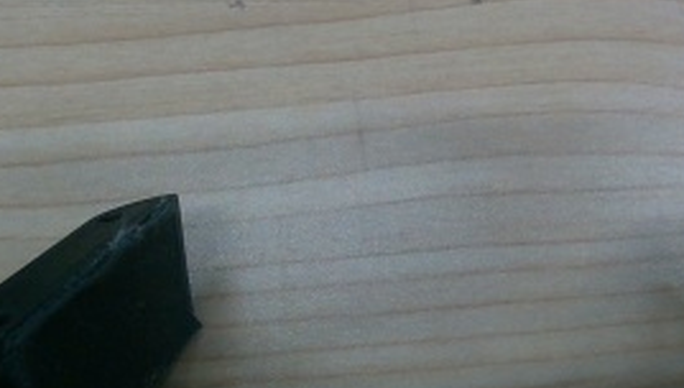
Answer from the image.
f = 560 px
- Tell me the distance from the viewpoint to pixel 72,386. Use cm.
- 6.7 cm
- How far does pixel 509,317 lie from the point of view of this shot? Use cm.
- 9.6 cm
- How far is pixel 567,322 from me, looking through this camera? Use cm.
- 9.4 cm
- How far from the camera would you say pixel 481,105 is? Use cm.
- 11.5 cm
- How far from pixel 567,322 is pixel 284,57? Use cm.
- 8.1 cm
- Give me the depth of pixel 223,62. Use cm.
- 12.6 cm
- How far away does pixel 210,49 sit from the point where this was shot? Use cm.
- 12.8 cm
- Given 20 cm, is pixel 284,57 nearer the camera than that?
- yes
